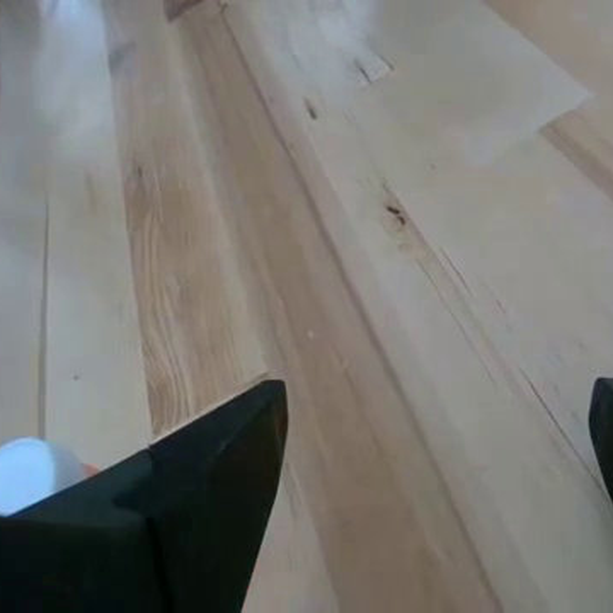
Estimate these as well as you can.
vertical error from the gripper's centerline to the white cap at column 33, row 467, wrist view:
Down by 8 mm.
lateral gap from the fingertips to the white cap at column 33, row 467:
Left by 76 mm.
